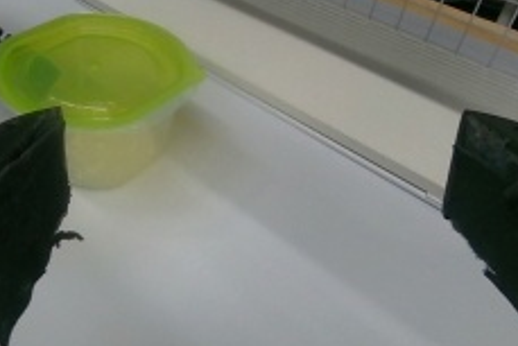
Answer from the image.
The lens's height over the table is 208 mm.
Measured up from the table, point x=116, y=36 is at 51 mm.
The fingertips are 133 mm off the table.
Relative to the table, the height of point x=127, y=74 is 40 mm.
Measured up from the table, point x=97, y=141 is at 41 mm.
